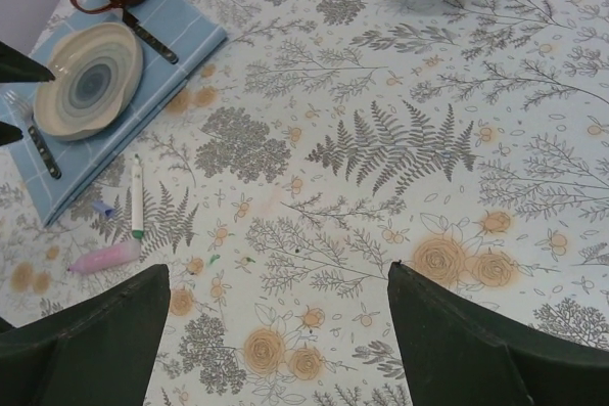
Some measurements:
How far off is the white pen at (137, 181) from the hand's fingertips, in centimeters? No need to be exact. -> approximately 38cm
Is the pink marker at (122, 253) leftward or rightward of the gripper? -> left
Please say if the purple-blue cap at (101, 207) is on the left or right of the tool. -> left
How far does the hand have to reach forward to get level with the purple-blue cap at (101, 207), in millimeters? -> approximately 245mm
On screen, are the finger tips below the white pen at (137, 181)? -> yes
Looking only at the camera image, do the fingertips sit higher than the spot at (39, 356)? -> yes
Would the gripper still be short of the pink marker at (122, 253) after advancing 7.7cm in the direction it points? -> yes
